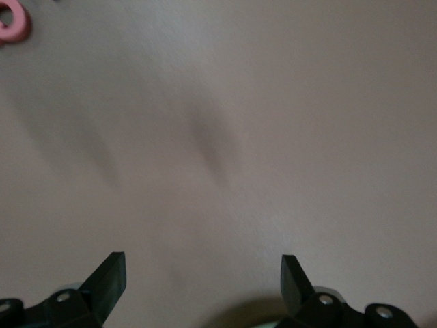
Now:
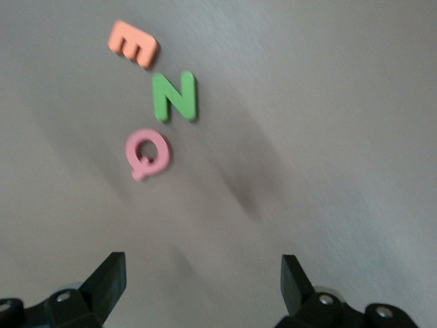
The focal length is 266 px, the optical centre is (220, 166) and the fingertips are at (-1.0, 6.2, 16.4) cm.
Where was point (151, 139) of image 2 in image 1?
[8, 3]
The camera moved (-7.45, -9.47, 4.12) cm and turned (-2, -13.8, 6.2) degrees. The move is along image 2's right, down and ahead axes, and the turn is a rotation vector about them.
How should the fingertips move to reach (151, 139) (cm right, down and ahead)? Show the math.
In image 1: (8, 3)
Lens distortion: small
With the camera's turn undone = (8, 3) rotated by (2, 13.8, -6.2) degrees = (81, 33)
Parallax in y = 33 - 139 = -106 px
Pixels from centre = 33 - 166 = -133 px
Depth = (focal length · move down - pixels from centre · move ahead) / parallax = (266 · (-9.47) - (-133) · 4.12) / (-106) = (-2519.02 - (-547.96)) / (-106) = -1971.06 / (-106) = 18.6 cm
Right of the camera = (x - centre x) · depth / focal length = (151 - 220) · 18.6 / 266 = -4.8 cm
Down from the camera = (y - centre y) · depth / focal length = (139 - 166) · 18.6 / 266 = -1.9 cm
Offset = (right, down, depth) - fingertips = (-4.8, -1.9, 18.6) - (-1.0, 6.2, 16.4) = (-3.8, -8.1, 2.2) cm
Is that point where the fingertips would close? no
